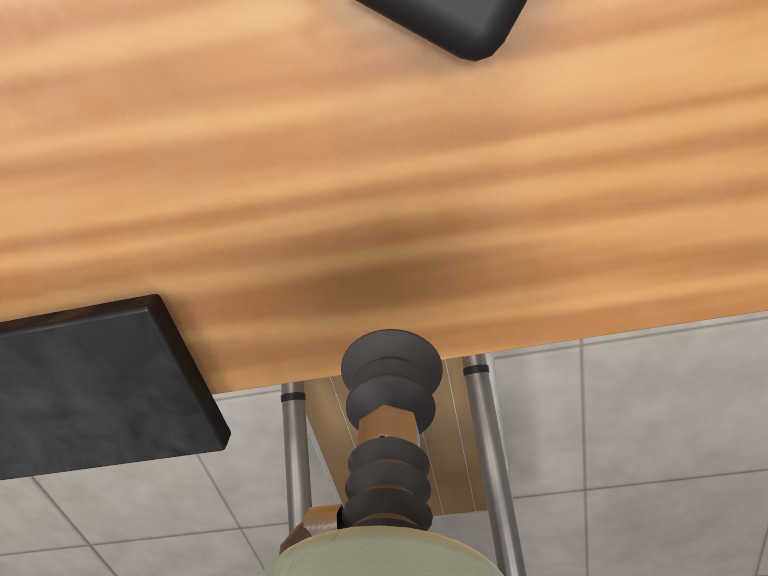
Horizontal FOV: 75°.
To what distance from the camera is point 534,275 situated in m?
0.36

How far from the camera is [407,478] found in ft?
0.29

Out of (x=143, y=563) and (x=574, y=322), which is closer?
(x=574, y=322)

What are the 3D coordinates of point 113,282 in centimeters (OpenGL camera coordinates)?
(-19.9, 0.4, -37.0)

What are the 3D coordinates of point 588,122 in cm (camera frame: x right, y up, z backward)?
(12.3, 10.0, -30.2)

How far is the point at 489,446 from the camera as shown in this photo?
102.3cm

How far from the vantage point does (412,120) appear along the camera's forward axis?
30.5 centimetres

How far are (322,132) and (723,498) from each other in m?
1.92

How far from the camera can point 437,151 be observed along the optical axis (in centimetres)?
31.4

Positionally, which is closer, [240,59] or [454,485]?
[240,59]

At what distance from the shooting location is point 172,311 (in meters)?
0.38

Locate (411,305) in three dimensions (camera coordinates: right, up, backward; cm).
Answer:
(2.0, -1.3, -37.2)

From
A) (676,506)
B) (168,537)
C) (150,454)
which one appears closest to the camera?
(150,454)

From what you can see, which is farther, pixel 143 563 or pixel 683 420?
pixel 143 563

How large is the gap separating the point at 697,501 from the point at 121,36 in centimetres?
199.4

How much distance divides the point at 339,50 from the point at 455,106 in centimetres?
7.4

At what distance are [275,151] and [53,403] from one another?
28.1 centimetres

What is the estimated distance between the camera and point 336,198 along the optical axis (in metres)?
0.33

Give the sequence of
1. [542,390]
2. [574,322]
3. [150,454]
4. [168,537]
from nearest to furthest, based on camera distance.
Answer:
[574,322] < [150,454] < [542,390] < [168,537]

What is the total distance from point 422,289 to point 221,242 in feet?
0.48

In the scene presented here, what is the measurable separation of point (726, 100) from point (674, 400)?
4.500 feet

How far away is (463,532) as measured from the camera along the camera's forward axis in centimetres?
177.5

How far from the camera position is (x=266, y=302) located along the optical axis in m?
0.38
